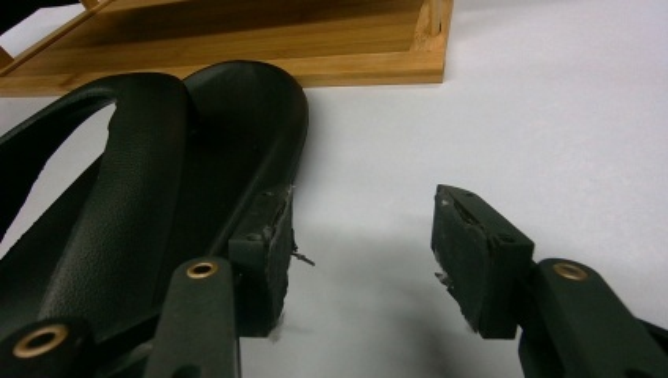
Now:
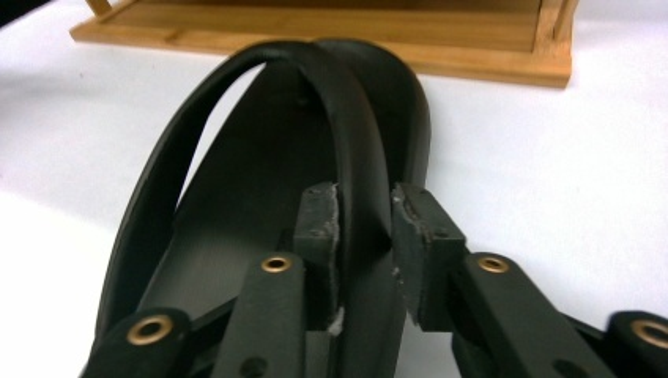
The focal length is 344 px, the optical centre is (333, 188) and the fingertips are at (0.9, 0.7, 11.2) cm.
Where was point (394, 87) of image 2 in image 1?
[268, 103]
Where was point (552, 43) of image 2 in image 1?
[427, 38]
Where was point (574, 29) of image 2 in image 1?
[453, 21]
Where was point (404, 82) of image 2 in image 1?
[281, 97]
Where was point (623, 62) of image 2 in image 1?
[498, 48]
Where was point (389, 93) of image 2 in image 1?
[263, 111]
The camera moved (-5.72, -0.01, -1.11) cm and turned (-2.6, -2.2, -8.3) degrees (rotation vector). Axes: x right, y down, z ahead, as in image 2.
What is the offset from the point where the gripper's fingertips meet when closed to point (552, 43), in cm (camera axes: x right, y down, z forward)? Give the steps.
In image 1: (427, 38)
Lens distortion: small
Without the rotation = (427, 38) rotated by (2.6, 2.2, 8.3) degrees = (466, 34)
Shift in x = 466 − 552 = -86 px
Pixels from centre = 466 − 333 = 133 px
Depth = (focal length × move right − pixels from centre × move ahead) / shift = (344 × (-5.72) − 133 × (-1.11)) / (-86) = (-1967.68 − (-147.63)) / (-86) = -1820.05 / (-86) = 21.2 cm
Right of the camera ≈ 13.7 cm
Down from the camera ≈ -9.1 cm
From the fingertips = (right, down, depth) − fingertips = (13.7, -9.1, 21.2) − (0.9, 0.7, 11.2) = (12.8, -9.8, 10.0) cm
Is that point where the fingertips would close? no
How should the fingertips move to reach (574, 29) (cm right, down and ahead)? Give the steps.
In image 1: (453, 21)
Lens distortion: small
Without the rotation = (453, 21) rotated by (2.6, 2.2, 8.3) degrees = (496, 19)
Shift in x = 496 − 574 = -78 px
Pixels from centre = 496 − 333 = 163 px
Depth = (focal length × move right − pixels from centre × move ahead) / shift = (344 × (-5.72) − 163 × (-1.11)) / (-78) = (-1967.68 − (-180.93)) / (-78) = -1786.75 / (-78) = 22.9 cm
Right of the camera ≈ 16.2 cm
Down from the camera ≈ -10.8 cm
From the fingertips = (right, down, depth) − fingertips = (16.2, -10.8, 22.9) − (0.9, 0.7, 11.2) = (15.3, -11.5, 11.7) cm
Is that point where the fingertips would close? no
